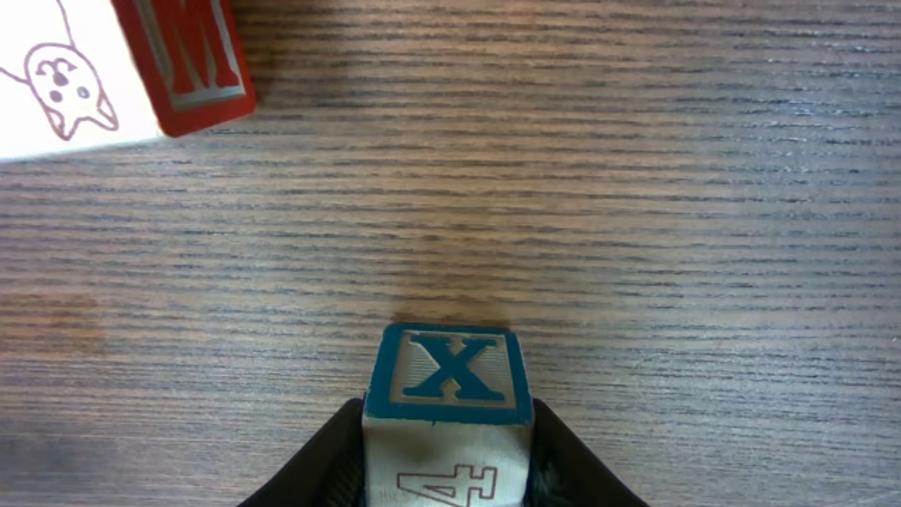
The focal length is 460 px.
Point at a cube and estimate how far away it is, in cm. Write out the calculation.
Pixel: (448, 416)
Opposite edges: (363, 415), (532, 415)
Size in pixels = 532 − 363 = 169 px
Physical size ≈ 2.9 cm
Depth = focal length × physical size ÷ size in pixels = 460 × 2.9 ÷ 169 = 7.9 cm
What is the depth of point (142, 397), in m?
0.12
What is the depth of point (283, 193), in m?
0.09
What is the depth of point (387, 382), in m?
0.09
